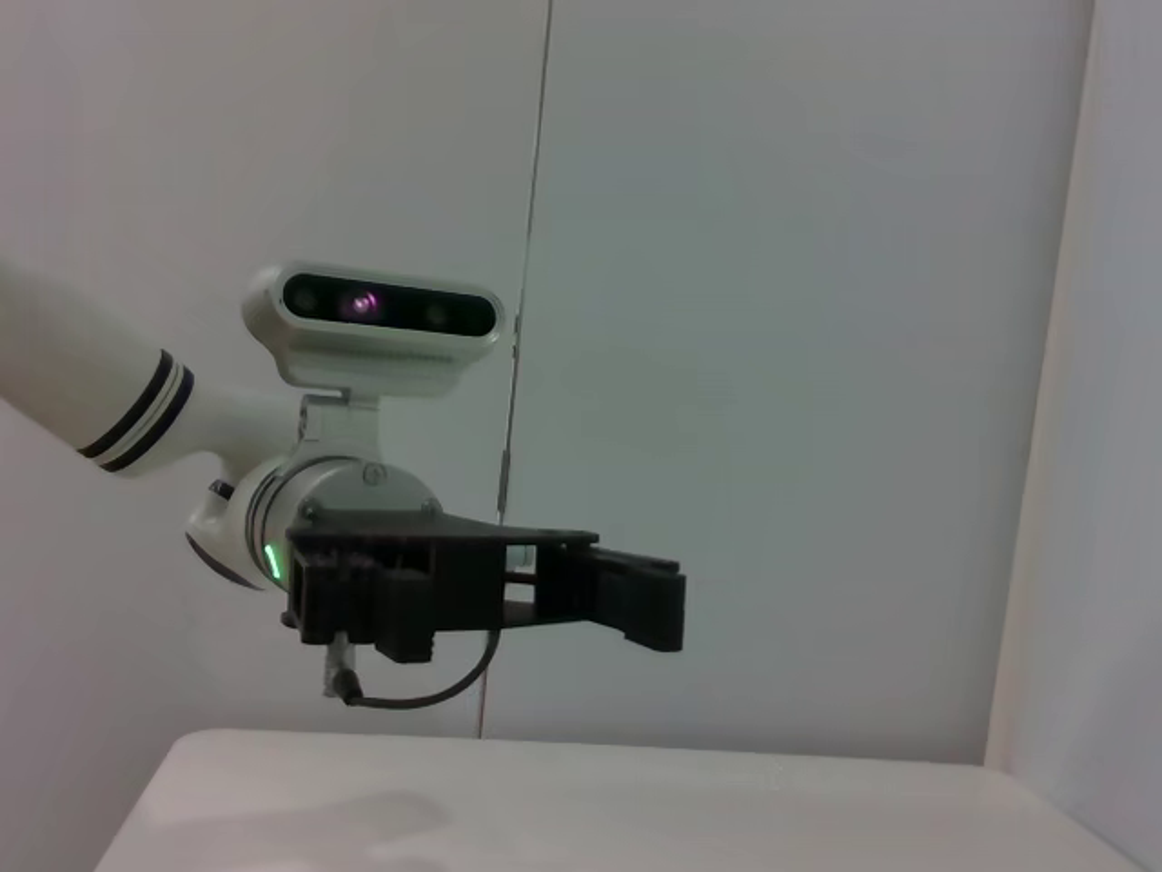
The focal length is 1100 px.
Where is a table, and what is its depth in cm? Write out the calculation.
Location: (600, 800)
Edges: (138, 801), (1041, 801)
Size in the image = 1041 - 138 = 903 px
Physical size: about 56.4 cm
Distance = focal length * physical size / size in the image = 1100 * 56.4 / 903 = 68.7 cm
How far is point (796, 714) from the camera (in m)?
0.78
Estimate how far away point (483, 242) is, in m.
0.70
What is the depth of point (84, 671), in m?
0.71
